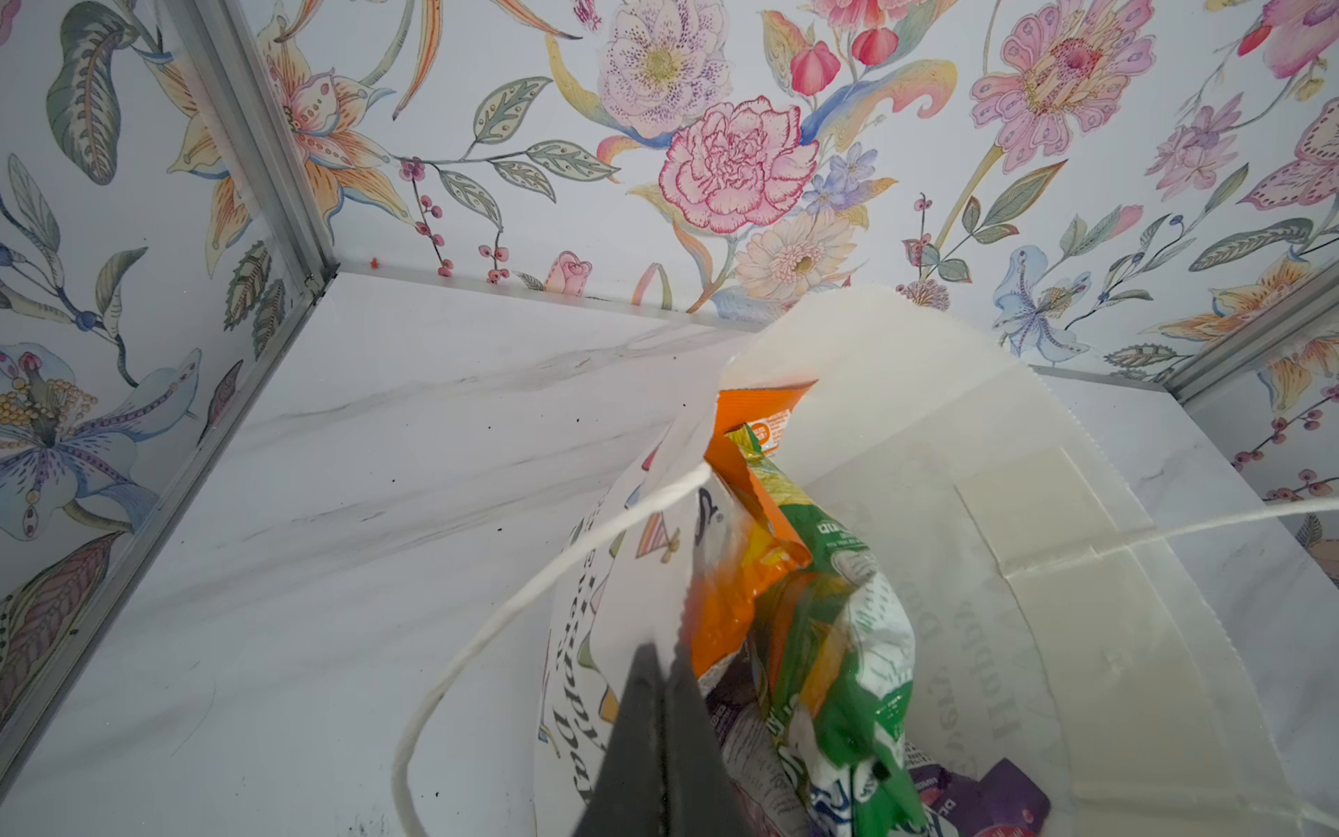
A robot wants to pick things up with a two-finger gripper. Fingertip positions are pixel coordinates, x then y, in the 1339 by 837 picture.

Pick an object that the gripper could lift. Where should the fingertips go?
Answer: [[347, 769], [496, 634]]

